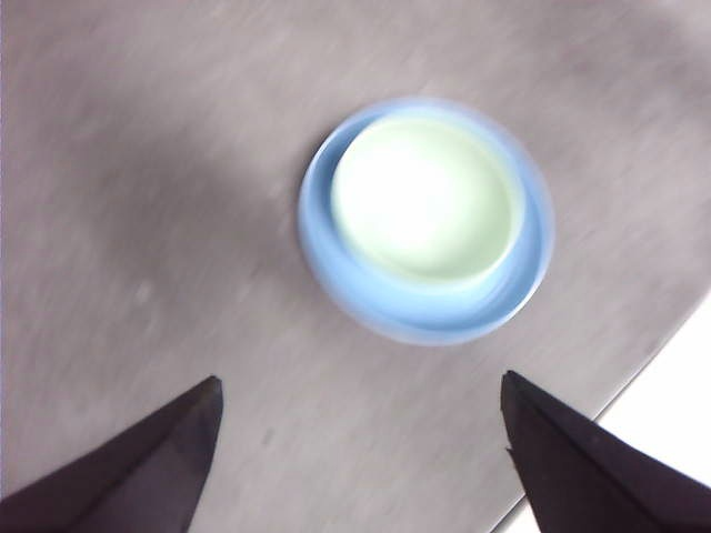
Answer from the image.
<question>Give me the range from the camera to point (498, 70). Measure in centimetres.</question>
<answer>47.8 centimetres</answer>
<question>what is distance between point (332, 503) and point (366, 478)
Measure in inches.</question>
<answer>1.1 inches</answer>
